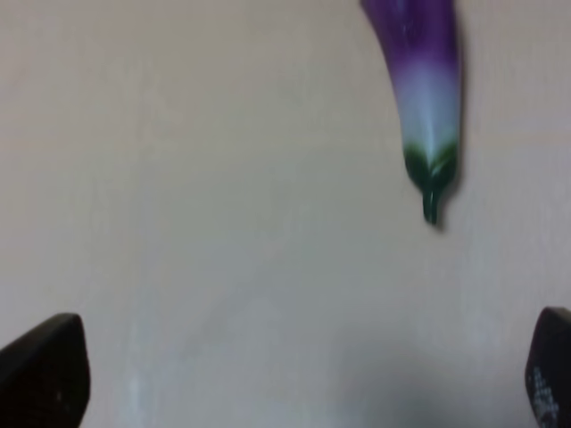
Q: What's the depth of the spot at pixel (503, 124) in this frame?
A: 28.3 cm
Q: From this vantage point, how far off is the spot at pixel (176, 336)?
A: 27.6 cm
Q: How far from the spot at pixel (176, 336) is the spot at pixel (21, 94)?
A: 16.2 cm
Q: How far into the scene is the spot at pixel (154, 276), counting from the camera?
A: 28.3 cm
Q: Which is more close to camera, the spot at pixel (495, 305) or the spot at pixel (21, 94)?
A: The spot at pixel (495, 305)
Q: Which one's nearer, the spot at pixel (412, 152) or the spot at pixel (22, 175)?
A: The spot at pixel (412, 152)
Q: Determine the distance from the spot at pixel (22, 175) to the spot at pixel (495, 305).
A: 25.6 cm
